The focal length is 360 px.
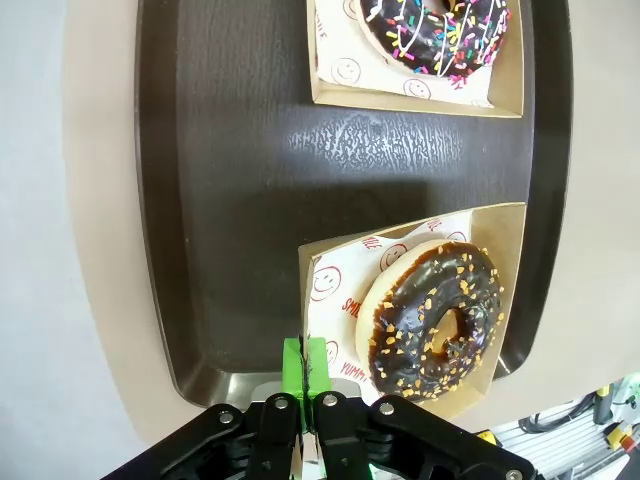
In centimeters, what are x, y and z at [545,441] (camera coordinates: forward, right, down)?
(59.5, 49.4, 43.0)

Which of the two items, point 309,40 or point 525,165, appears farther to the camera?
point 525,165

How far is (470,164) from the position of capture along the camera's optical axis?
0.23 m

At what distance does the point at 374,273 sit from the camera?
0.16 m

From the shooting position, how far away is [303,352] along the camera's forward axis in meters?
0.13

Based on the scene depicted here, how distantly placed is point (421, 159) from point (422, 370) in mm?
134

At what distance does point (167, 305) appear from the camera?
223mm

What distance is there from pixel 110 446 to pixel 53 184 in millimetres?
263

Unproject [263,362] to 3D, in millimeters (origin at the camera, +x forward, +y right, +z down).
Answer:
(264, -42, 90)

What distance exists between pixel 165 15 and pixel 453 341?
25.0 centimetres

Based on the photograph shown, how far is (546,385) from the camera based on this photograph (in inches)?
12.77

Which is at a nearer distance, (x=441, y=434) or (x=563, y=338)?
(x=441, y=434)

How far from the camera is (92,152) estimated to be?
20.3 cm

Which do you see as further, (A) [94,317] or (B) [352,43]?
(A) [94,317]

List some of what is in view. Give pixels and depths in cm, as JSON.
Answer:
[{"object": "chocolate donut", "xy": [435, 324], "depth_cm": 16.3}]

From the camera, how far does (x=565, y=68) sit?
194 mm

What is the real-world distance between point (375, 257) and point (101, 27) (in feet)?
0.74

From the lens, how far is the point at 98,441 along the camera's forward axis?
0.28m
